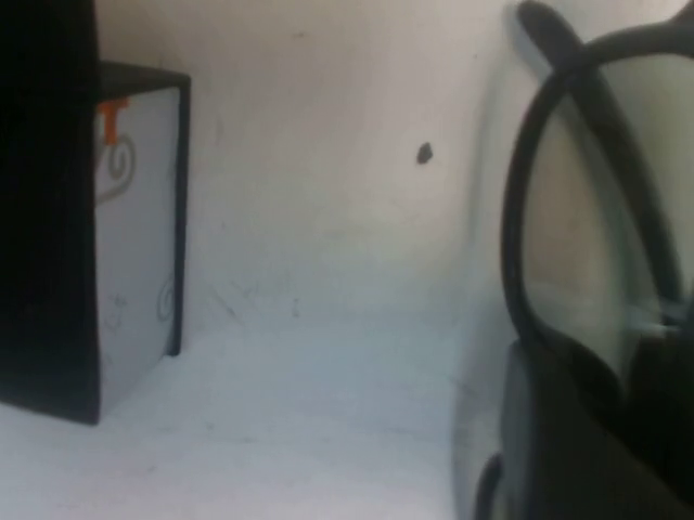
| depth to pixel (346, 439) | 155 mm |
| pixel (346, 439) to pixel (515, 102) dist | 84 mm |
| more distant of pixel (361, 438) / pixel (465, 212) | Pixel (361, 438) |
| distance from camera to pixel (102, 30) | 134 mm |
| pixel (515, 102) z distance from camera | 121 mm |
| pixel (36, 446) distance from lens | 176 mm |
| pixel (578, 303) observed depth | 130 mm |
